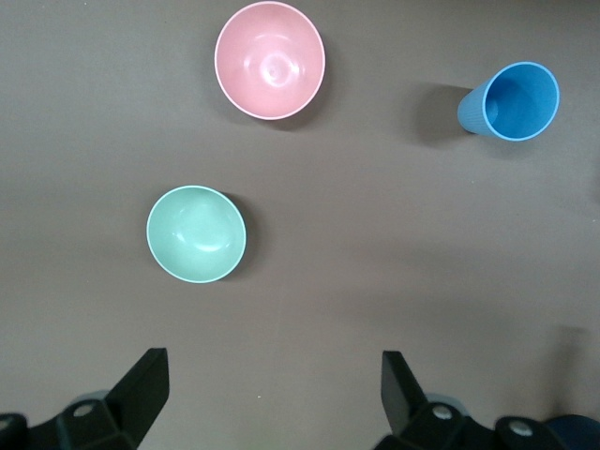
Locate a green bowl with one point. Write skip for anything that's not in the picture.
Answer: [195, 233]
